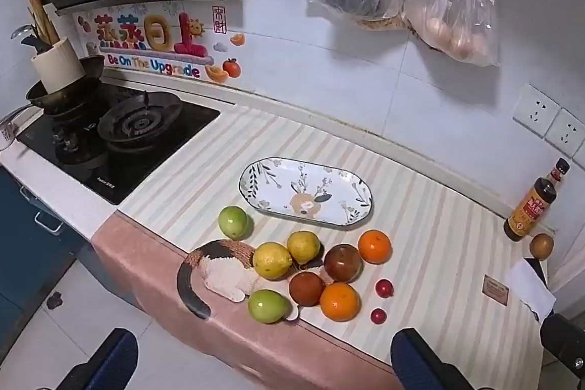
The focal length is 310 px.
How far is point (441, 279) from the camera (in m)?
0.525
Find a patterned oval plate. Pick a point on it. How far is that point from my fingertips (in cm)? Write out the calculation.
Where the fingertips would meet: at (261, 320), depth ≈ 13.1 cm
Patterned oval plate: at (281, 187), depth ≈ 64.4 cm
Forward = object depth - fingertip depth = 64.4 - 13.1 = 51.3 cm
Right of the fingertips ≈ 4.0 cm
Down from the fingertips ≈ -14.5 cm
Distance = sqrt(forward^2 + right^2 + down^2) = sqrt(51.3^2 + 4.0^2 + (-14.5)^2) = 53.5 cm
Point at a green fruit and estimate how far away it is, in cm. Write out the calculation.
Position in the image: (267, 305)
Opposite edges: (250, 314), (284, 297)
Span in the image = sqrt((284 - 250)^2 + (314 - 297)^2) = 38 px
Actual span ≈ 5.9 cm
Distance from the camera = focal length * actual span / span in the image = 310 * 5.9 / 38 = 48.1 cm
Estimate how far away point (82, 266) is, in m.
1.412
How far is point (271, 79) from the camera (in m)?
0.727
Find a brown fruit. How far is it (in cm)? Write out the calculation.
Position in the image: (306, 287)
Opposite edges: (299, 305), (311, 272)
Span in the image = sqrt((311 - 299)^2 + (305 - 272)^2) = 35 px
Actual span ≈ 5.5 cm
Distance from the camera = focal length * actual span / span in the image = 310 * 5.5 / 35 = 48.7 cm
